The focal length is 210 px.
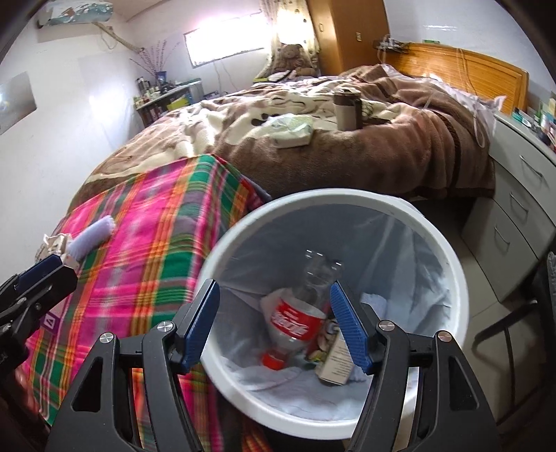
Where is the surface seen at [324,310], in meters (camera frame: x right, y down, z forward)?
(0.058, 0.088, 0.221)

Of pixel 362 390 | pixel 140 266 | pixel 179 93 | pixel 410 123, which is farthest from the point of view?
pixel 179 93

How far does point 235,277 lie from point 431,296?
201 millimetres

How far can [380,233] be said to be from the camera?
22.1 cm

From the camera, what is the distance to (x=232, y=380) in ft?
0.387

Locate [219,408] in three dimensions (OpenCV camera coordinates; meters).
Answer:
(-0.043, 0.144, 0.126)

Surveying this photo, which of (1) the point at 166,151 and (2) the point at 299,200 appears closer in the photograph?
(2) the point at 299,200

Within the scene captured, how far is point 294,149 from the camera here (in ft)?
1.621

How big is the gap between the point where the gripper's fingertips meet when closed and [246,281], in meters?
0.110

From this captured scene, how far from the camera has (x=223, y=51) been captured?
178.5 centimetres

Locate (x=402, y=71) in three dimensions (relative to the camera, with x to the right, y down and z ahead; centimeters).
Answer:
(98.2, -120.6, 104.6)

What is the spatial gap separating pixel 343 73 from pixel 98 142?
2.174 metres

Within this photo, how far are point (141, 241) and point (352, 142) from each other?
0.487 m

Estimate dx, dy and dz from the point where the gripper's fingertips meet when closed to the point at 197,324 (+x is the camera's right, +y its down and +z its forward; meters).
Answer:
(-0.032, 0.003, -0.050)

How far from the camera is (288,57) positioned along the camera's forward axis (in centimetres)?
175.9

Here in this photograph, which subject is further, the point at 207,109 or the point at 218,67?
the point at 218,67

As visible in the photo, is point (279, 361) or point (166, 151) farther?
point (166, 151)

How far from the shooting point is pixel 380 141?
0.457m

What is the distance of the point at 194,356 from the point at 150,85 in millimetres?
2945

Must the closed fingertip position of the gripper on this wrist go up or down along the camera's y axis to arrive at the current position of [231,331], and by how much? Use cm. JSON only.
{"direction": "down", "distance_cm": 6.1}

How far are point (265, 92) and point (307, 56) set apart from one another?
1.300 m

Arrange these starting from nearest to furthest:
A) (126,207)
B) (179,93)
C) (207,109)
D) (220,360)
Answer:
(220,360), (126,207), (207,109), (179,93)

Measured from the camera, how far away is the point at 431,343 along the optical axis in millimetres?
60

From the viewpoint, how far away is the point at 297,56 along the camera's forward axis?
176.4cm

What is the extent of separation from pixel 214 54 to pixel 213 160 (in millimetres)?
2431

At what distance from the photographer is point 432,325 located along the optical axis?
13.9 centimetres

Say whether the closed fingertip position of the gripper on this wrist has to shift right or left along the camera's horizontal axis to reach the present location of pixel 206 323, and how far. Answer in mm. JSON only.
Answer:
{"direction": "left", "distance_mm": 32}
